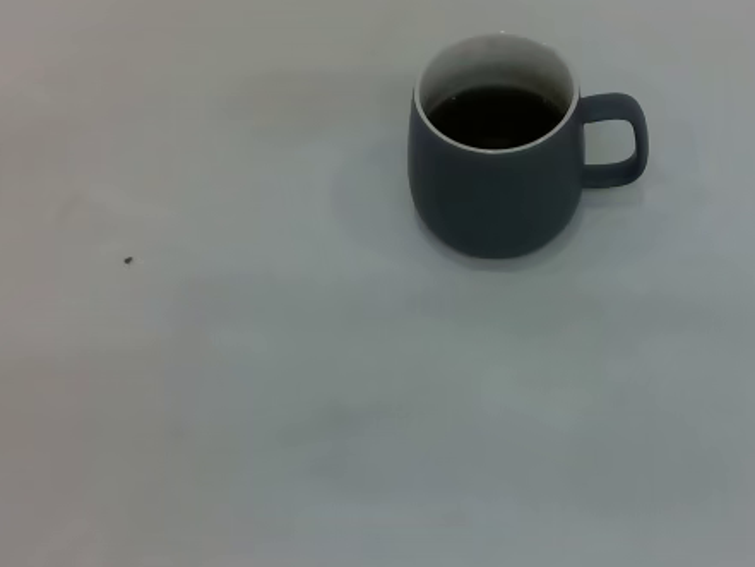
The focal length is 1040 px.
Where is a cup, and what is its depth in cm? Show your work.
Pixel: (499, 180)
Edges: (457, 250), (566, 65)
Size in pixels = sqrt((566 - 457)^2 + (250 - 65)^2) = 215 px
Physical size ≈ 11.2 cm
Distance from the camera = focal length * physical size / size in pixels = 1040 * 11.2 / 215 = 54.2 cm
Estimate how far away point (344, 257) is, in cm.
57.6
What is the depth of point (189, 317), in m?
0.56
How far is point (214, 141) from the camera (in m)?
0.62
